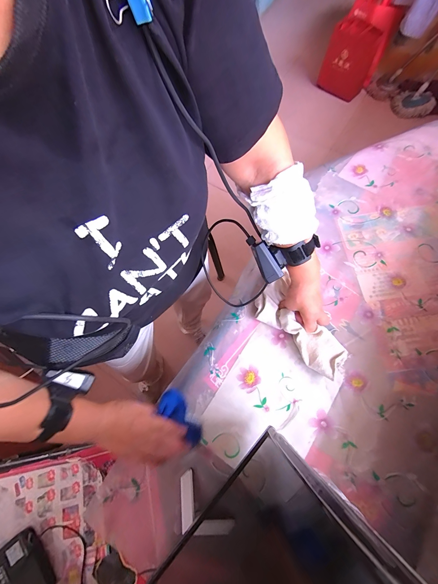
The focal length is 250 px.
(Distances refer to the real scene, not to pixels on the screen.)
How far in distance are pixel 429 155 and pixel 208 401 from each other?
0.826 metres

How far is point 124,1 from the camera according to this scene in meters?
0.149

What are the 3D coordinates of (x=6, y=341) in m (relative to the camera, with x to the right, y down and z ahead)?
(-0.349, 0.080, 0.416)

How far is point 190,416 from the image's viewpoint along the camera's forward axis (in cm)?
46.6

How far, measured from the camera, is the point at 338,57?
1.615 meters

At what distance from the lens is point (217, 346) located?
522 millimetres

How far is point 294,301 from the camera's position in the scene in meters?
0.457

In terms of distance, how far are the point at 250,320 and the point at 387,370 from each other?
27.7cm

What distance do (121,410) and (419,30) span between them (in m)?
2.492

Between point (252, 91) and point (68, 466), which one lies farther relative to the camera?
point (68, 466)

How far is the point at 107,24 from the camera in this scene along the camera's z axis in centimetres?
14.7

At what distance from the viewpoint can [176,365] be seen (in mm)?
1202

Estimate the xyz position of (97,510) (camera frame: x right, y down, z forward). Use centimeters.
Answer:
(-20.9, 37.6, 43.6)

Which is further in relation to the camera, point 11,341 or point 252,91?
point 11,341

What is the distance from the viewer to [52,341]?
415mm

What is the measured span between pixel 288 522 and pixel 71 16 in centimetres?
61.9

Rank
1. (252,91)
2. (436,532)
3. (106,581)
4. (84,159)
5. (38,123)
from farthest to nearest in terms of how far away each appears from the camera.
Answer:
(106,581) > (436,532) > (252,91) > (84,159) > (38,123)

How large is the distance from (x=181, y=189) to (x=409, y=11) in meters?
2.288

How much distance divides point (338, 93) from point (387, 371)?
2.045 m

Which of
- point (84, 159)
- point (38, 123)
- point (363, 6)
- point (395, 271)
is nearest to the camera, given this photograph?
point (38, 123)

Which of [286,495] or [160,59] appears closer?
[160,59]

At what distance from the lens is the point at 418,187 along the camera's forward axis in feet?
2.064

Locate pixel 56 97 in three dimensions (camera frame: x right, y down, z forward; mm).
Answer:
(-94, -113, 147)
